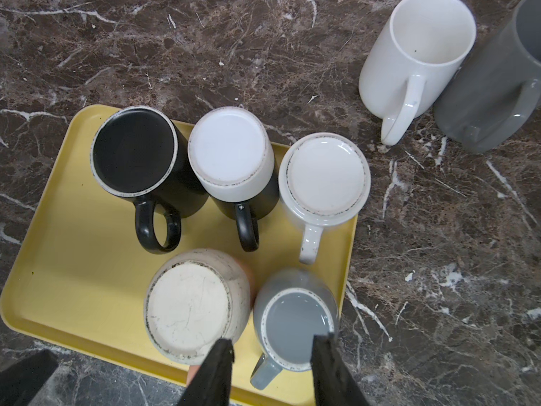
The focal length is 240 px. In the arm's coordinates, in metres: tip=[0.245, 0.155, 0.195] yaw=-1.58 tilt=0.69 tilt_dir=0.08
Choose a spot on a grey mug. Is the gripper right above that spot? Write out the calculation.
Grey mug: at (295, 323)
Going straight down, the gripper lands at: (277, 313)
Gap right in the picture ~ 0.012 m
Gap up in the picture ~ -0.007 m
Picture right, in the arm's axes = (cos(yaw), sin(yaw)) = (cos(-1.58), sin(-1.58)) = (-0.009, -1.000)
Picture up, in the arm's axes = (-sin(yaw), cos(yaw)) = (1.000, -0.009)
Move = gap right * picture right + gap up * picture up = 0.012 * (-0.009, -1.000) + (-0.007) * (1.000, -0.009) = (-0.007, -0.012) m
New position = tip + move = (0.245, 0.155) + (-0.007, -0.012) = (0.238, 0.143) m
Length of the move = sqrt((-0.007)**2 + (-0.012)**2) = 0.014 m
Lined up (within 0.02 m)? 0.014 < 0.02, so yes
